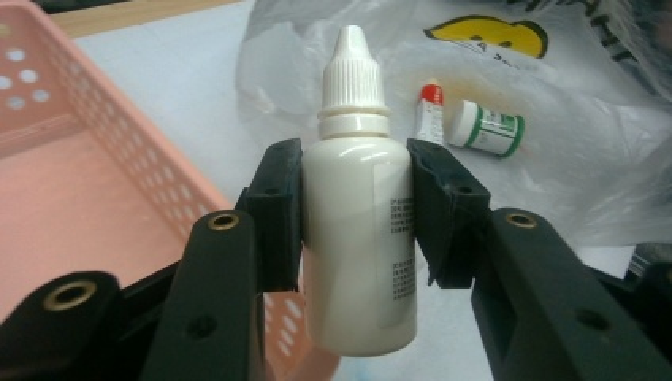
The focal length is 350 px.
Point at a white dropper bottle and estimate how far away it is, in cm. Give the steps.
Pixel: (360, 208)
Endpoints: (303, 191), (411, 190)
Size in pixels = sqrt((411 - 303)^2 + (191 - 190)^2) = 108 px
Actual size ≈ 2.6 cm
Depth = focal length * actual size / size in pixels = 350 * 2.6 / 108 = 8.4 cm
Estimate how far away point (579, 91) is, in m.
0.380
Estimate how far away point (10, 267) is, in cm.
19.0
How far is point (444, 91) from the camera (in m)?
0.372
